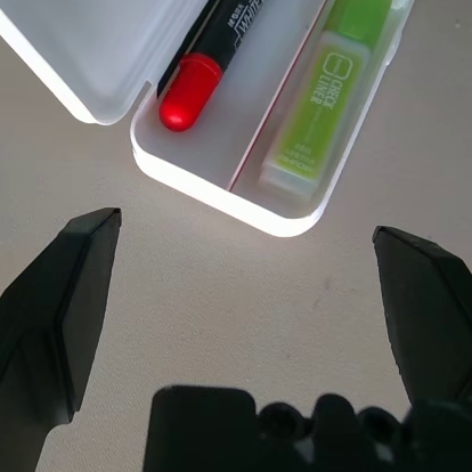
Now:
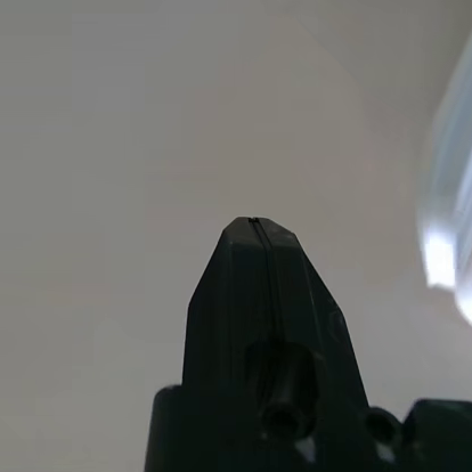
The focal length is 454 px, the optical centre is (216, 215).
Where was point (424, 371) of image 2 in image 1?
hidden
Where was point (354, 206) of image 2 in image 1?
hidden
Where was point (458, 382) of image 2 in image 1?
[129, 221]
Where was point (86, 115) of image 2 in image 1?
out of view
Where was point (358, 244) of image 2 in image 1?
[59, 108]
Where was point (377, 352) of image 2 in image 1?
[61, 199]
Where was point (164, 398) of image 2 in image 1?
on the gripper
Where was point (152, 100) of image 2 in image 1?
out of view
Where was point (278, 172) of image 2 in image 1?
out of view
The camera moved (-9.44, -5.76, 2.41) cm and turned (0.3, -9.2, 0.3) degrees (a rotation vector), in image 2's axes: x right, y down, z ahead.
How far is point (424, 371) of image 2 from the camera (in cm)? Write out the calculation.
In image 1: hidden, so can't triangulate
Estimated depth ≈ 16.7 cm
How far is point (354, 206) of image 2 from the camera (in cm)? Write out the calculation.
In image 1: hidden, so can't triangulate
Estimated depth ≈ 18.9 cm
